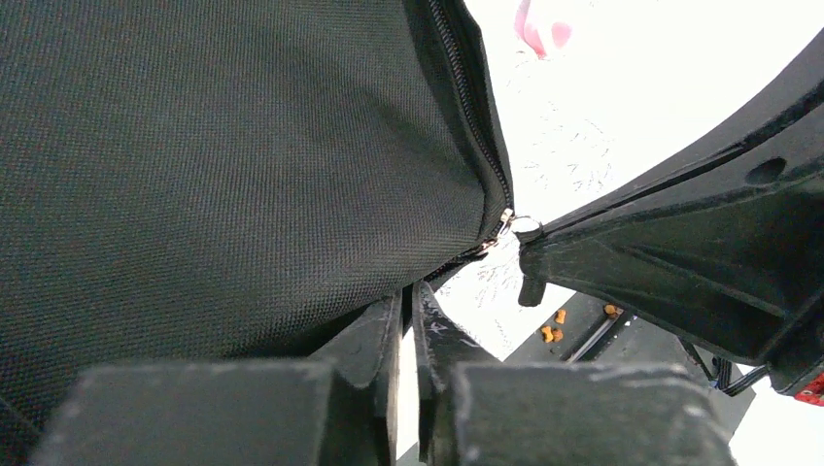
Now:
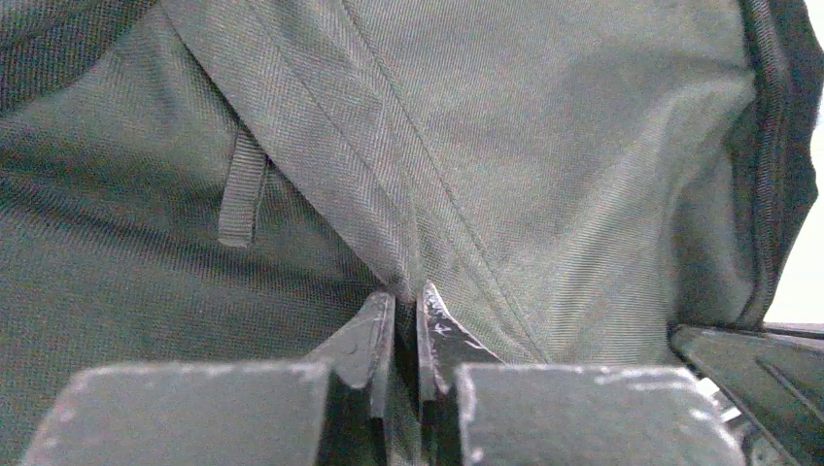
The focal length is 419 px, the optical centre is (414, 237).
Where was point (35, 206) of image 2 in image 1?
out of view
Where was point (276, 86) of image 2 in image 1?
out of view
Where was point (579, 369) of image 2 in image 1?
on the gripper
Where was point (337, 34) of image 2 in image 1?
out of view
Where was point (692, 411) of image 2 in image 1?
on the gripper
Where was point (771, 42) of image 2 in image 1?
out of view
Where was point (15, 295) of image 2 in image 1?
out of view
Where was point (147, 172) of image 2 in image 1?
out of view
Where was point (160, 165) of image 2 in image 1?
out of view
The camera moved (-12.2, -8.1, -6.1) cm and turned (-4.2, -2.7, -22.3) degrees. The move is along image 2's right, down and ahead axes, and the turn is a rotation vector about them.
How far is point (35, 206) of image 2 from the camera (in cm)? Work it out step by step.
Match in image 1: out of view, so can't triangulate
Estimated depth ≈ 10.6 cm
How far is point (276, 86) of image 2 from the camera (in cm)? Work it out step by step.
Match in image 1: out of view, so can't triangulate
Estimated depth ≈ 11.8 cm
